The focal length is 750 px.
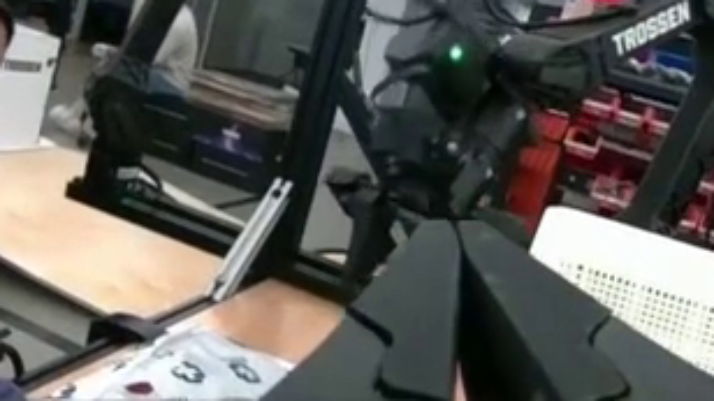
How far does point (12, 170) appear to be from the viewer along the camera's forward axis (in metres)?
3.079

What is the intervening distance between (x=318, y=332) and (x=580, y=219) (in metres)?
0.378

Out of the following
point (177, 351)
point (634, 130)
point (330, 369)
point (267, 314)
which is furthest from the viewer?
point (634, 130)

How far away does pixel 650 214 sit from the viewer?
2.330 feet

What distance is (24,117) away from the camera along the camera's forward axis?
3.128 m

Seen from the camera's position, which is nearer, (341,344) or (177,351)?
(341,344)

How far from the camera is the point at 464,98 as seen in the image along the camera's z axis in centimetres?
56.5

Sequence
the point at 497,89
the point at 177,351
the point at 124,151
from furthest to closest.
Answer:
the point at 124,151, the point at 497,89, the point at 177,351

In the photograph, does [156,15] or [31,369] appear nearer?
[31,369]

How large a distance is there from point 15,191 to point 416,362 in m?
3.074

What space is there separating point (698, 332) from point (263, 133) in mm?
3557

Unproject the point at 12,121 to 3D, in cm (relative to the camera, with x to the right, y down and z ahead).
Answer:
(-141.7, -32.8, 310.5)

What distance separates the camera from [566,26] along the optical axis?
0.618m

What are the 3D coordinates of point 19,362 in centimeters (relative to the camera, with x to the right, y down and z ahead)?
(-22.0, 10.5, 50.9)

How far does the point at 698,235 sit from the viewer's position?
203.5cm

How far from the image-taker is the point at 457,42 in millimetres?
553

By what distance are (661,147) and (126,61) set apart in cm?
57.2

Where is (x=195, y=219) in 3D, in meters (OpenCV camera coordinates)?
(-0.186, 0.020, 0.883)

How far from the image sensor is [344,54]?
0.762 meters

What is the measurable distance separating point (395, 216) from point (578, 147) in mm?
1764

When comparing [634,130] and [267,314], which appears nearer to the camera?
[267,314]

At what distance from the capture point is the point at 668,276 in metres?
0.374

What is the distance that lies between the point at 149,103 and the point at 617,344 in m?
0.857
